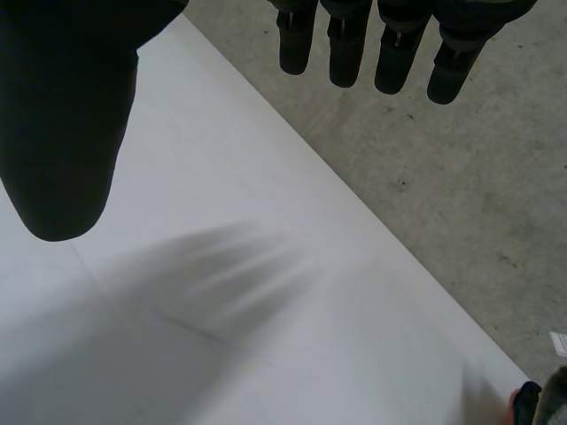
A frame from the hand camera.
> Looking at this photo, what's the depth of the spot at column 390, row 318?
About 0.384 m from the camera.
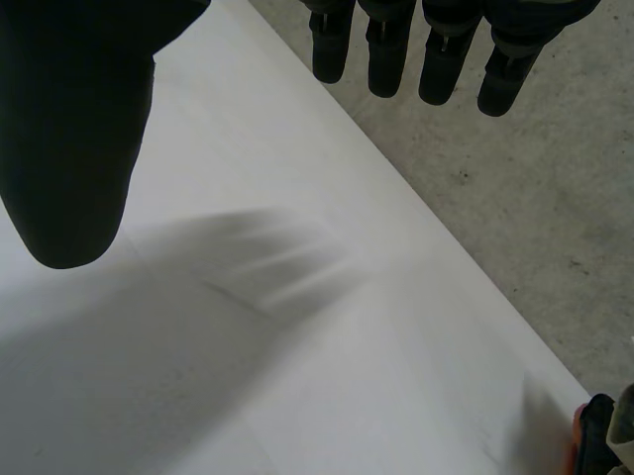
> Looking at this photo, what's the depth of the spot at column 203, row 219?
About 0.230 m from the camera.
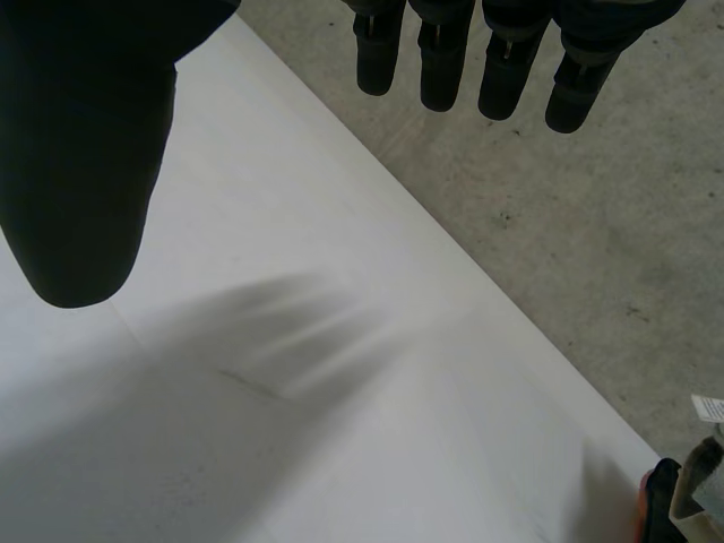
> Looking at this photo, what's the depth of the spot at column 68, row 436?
About 0.147 m from the camera.
